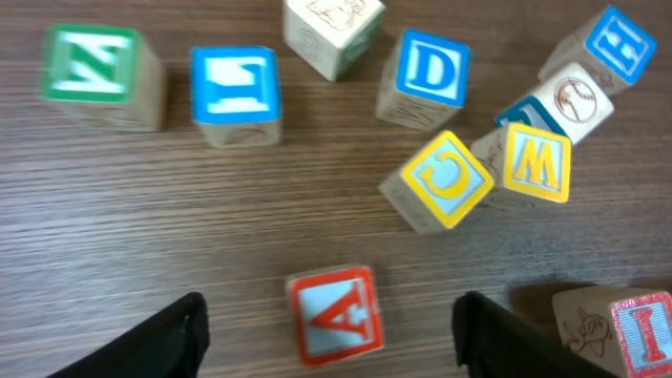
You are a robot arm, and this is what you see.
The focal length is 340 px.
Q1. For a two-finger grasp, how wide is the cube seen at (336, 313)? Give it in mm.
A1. 29

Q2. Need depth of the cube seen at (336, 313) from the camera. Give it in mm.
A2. 120

